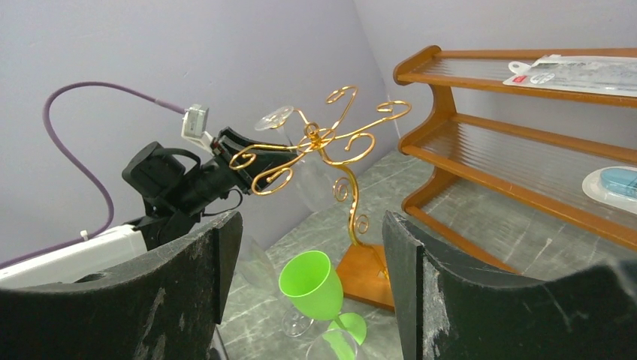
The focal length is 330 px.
Is the surface at (131,316) at a shallower depth than the surface at (68,211)?
Options: Yes | No
=> Yes
Any idea how far the surface at (421,45) is from the surface at (131,316)?
Options: 125.5 cm | 79.4 cm
=> 79.4 cm
Need to know if the surface at (421,45) is further from the camera than the surface at (433,244).
Options: Yes | No
=> Yes
What's the depth to the surface at (188,37)?
Options: 238.6 cm | 66.8 cm | 126.2 cm
=> 66.8 cm
Need depth of the surface at (150,131) from the camera.
Options: 67.4 cm | 140.8 cm
=> 67.4 cm
Please determine how far apart the surface at (150,131) and the surface at (362,31) are.
Options: 36.4 cm | 58.1 cm
=> 58.1 cm
